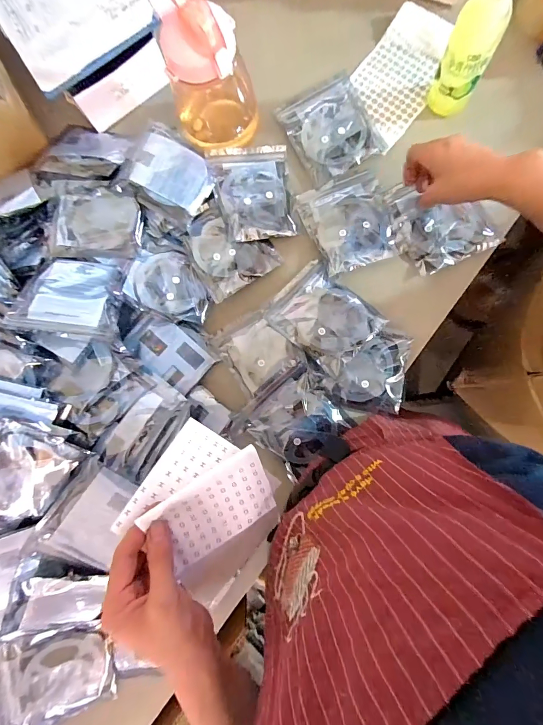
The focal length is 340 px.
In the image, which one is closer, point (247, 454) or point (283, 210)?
point (247, 454)

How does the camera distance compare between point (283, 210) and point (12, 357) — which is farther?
point (283, 210)

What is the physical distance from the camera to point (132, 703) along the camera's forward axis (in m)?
0.495

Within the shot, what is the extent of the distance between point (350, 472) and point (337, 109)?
1.807 ft

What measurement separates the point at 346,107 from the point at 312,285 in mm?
294

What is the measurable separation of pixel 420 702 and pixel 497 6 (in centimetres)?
64.3

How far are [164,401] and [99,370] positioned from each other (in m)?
0.096

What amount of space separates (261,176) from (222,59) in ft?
0.498

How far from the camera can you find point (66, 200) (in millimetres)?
527

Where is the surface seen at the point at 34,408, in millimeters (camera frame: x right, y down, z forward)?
(-297, 58, 428)

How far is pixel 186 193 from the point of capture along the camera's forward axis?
52.6cm

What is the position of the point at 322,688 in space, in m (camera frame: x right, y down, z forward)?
(0.031, 0.197, 0.207)

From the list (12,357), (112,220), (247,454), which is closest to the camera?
(247,454)

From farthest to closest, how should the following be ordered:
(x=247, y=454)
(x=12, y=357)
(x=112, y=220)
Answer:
(x=112, y=220) > (x=12, y=357) > (x=247, y=454)

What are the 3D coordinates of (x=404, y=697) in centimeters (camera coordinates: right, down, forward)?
(6.7, 16.8, 17.2)

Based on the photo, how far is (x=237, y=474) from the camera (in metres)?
0.345

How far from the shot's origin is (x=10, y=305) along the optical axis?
443 mm

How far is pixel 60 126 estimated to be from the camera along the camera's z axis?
593 mm

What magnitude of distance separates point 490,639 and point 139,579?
270mm

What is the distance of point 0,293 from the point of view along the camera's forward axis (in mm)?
468

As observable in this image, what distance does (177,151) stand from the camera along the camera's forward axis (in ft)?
1.703

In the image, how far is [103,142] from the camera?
1.860 ft
